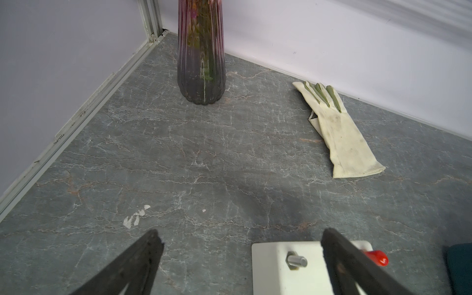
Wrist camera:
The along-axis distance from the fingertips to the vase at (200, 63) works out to 0.27 m.
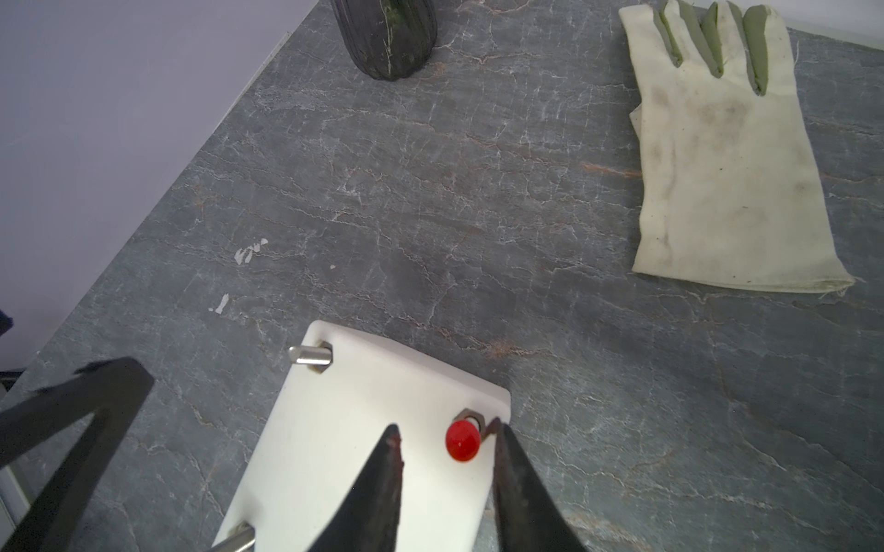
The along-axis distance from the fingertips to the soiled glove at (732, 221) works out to 0.16 m.
